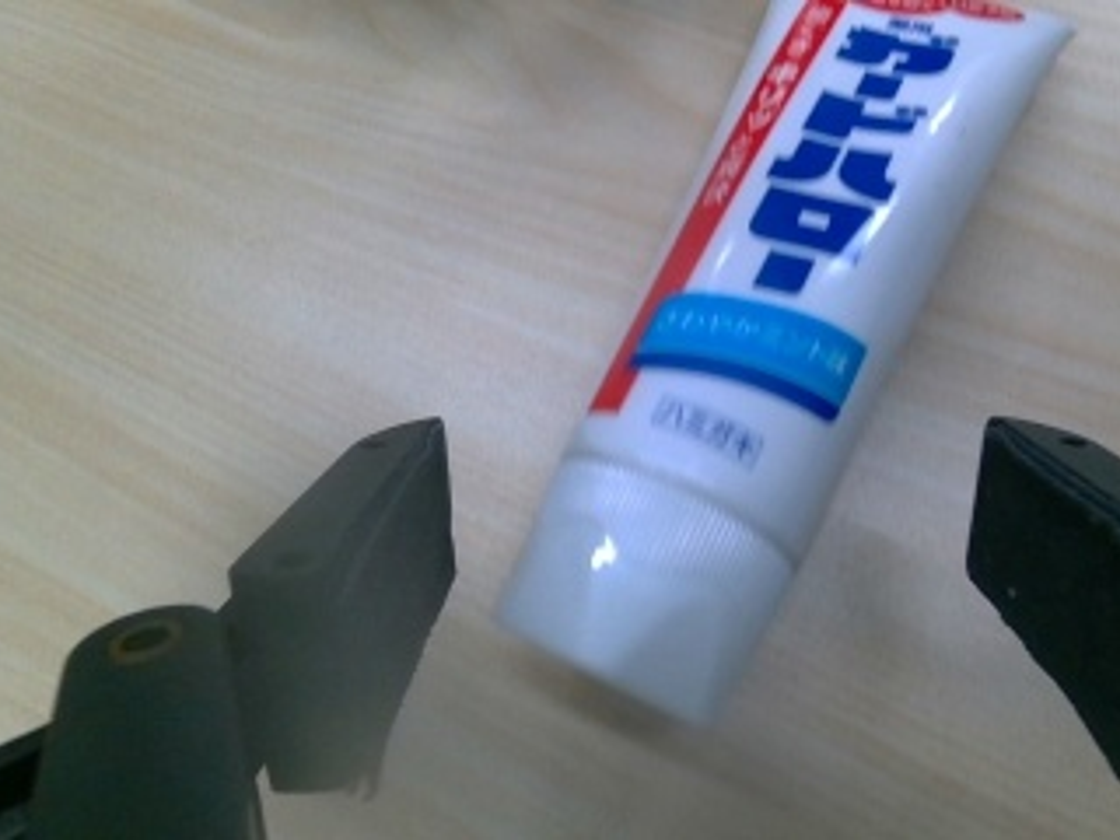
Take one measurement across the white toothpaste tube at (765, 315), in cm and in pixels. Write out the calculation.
Real size ≈ 3.8 cm
Endpoints: (663, 263), (884, 376)
Apparent size = √((884 − 663)² + (376 − 263)²) = 248 px
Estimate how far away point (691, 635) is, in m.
0.10
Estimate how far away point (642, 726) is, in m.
0.13
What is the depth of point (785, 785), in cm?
12.6
